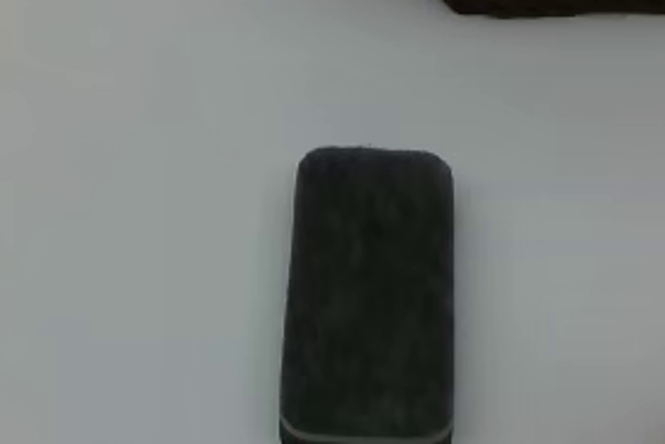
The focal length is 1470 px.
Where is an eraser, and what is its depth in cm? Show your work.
Pixel: (372, 306)
Edge pixels: (286, 305), (451, 310)
Apparent size = √((451 − 286)² + (310 − 305)²) = 165 px
Actual size ≈ 4.9 cm
Distance from the camera = focal length × actual size / apparent size = 1470 × 4.9 / 165 = 43.7 cm
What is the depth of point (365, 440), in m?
0.41
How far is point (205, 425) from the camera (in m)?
0.44
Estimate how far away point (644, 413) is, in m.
0.43
